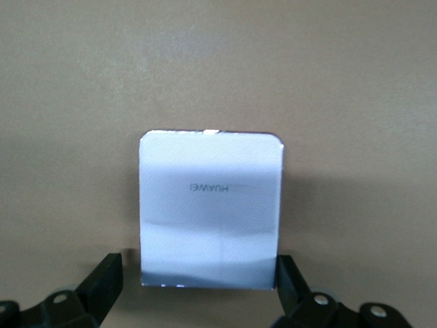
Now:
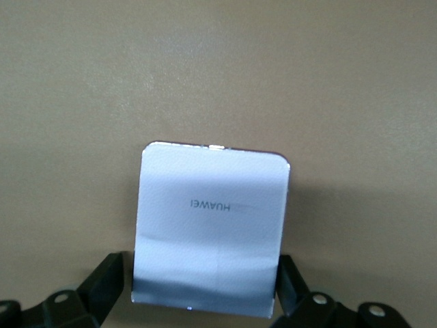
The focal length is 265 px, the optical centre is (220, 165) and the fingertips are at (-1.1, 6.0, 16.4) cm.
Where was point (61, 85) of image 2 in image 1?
[54, 67]
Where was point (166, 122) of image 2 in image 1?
[159, 104]
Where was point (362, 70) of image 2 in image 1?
[351, 52]
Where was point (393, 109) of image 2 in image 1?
[380, 92]
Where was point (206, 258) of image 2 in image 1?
[209, 238]
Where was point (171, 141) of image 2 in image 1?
[167, 129]
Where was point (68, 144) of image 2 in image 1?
[63, 126]
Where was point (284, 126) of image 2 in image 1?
[274, 108]
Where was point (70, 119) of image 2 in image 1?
[65, 102]
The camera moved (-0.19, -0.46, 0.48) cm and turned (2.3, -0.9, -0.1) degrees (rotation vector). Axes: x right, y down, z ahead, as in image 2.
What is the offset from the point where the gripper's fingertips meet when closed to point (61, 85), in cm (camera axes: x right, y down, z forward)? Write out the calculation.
Match in image 1: (54, 67)
Lens distortion: small
Corrected for the turn = (54, 67) rotated by (-2.3, 0.9, 0.1) degrees = (62, 80)
Shift in y = 80 − 85 = -5 px, too small to triangulate
Estimated depth ≈ 14.6 cm
Right of the camera = (x − centre x) × depth / focal length = (61 − 220) × 14.6 / 265 = -8.8 cm
Down from the camera = (y − centre y) × depth / focal length = (85 − 165) × 14.6 / 265 = -4.4 cm
Offset = (right, down, depth) − fingertips = (-8.8, -4.4, 14.6) − (-1.1, 6.0, 16.4) = (-7.7, -10.4, -1.8) cm
If I closed now, would that point be between the fingertips? no
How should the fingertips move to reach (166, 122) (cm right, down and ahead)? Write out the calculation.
Match in image 1: (159, 104)
Lens distortion: small
Corrected for the turn = (159, 104) rotated by (-2.3, 0.9, 0.1) degrees = (164, 115)
Shift in y = 115 − 122 = -7 px, too small to triangulate
Estimated depth ≈ 14.7 cm
Right of the camera = (x − centre x) × depth / focal length = (166 − 220) × 14.7 / 265 = -3.0 cm
Down from the camera = (y − centre y) × depth / focal length = (122 − 165) × 14.7 / 265 = -2.4 cm
Offset = (right, down, depth) − fingertips = (-3.0, -2.4, 14.7) − (-1.1, 6.0, 16.4) = (-1.9, -8.4, -1.7) cm
If I closed now, would that point be between the fingertips? no
